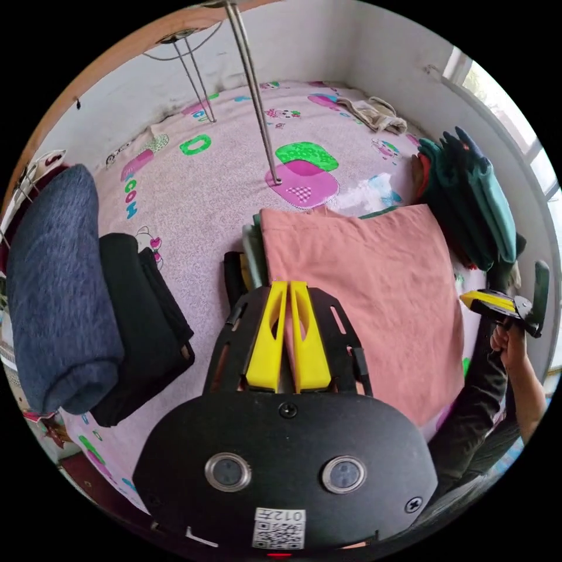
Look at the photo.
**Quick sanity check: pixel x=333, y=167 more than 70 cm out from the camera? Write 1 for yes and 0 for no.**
0

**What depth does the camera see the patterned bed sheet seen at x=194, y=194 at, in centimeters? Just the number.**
32.1

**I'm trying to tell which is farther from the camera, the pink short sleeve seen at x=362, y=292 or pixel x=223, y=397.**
pink short sleeve seen at x=362, y=292

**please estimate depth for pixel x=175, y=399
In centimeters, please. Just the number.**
22.6

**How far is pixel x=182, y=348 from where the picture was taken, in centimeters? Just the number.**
21.7

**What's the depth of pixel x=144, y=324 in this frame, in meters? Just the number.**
0.162

